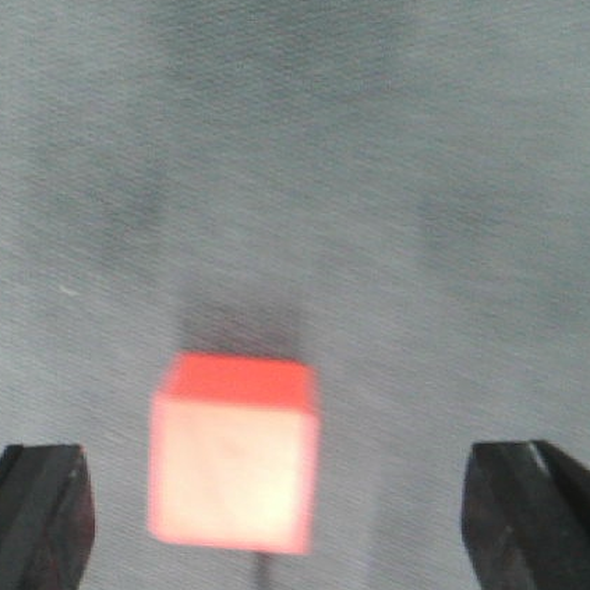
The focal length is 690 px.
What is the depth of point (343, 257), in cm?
17.4
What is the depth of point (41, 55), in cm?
16.4
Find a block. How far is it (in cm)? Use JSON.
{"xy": [235, 455], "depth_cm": 14.6}
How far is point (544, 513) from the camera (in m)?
0.093
